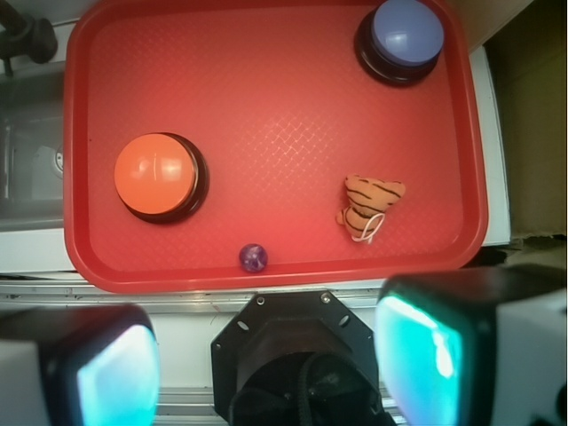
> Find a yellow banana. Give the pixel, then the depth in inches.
not in this picture
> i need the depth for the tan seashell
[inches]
no tan seashell in this image
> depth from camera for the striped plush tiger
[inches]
9.8 in
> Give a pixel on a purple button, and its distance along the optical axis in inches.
(406, 37), 10.2 in
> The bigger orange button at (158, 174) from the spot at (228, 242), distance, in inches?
3.5 in
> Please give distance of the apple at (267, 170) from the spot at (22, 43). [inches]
not visible
